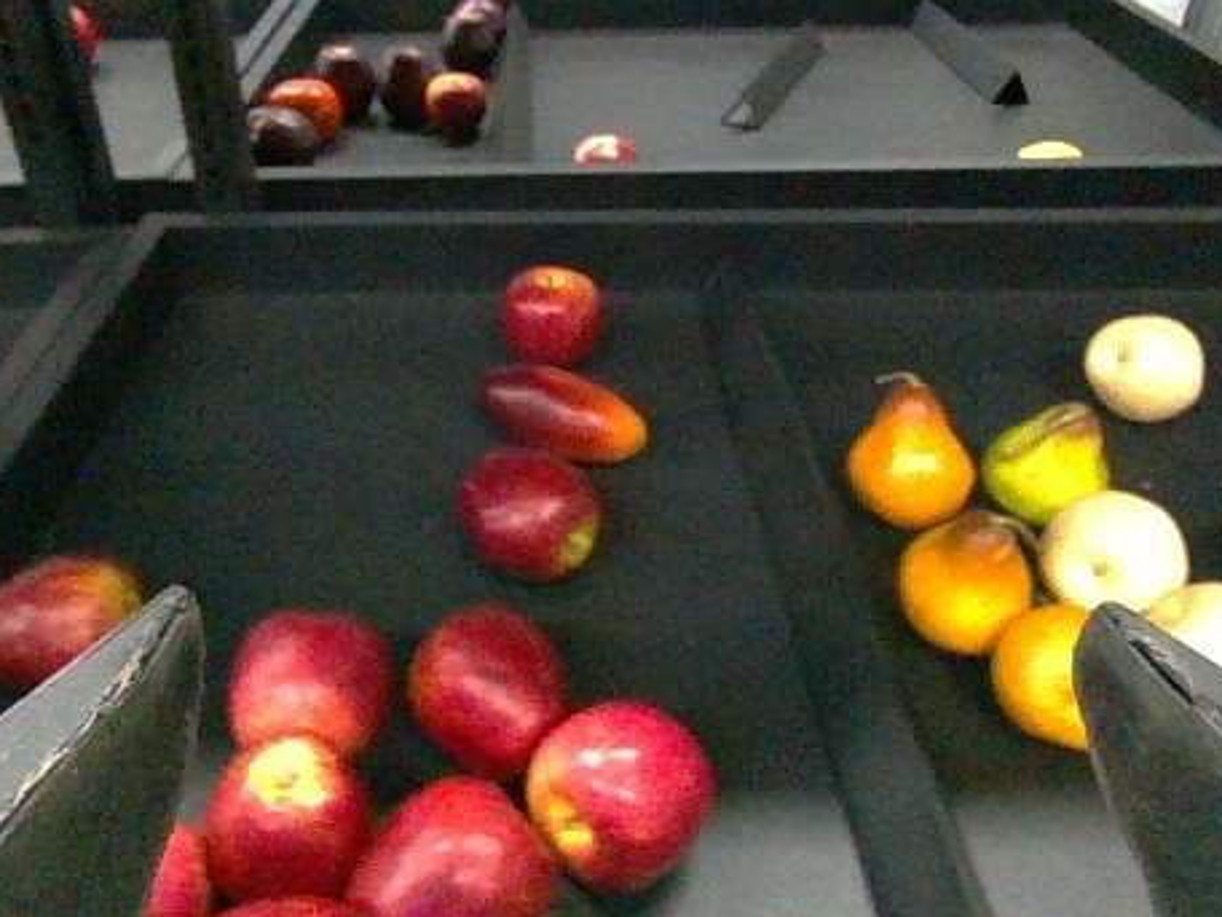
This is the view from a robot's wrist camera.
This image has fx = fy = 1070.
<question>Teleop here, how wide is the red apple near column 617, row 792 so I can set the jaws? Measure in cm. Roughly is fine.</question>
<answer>8 cm, roughly.</answer>
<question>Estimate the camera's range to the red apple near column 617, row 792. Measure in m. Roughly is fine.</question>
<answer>That's 0.48 m.</answer>
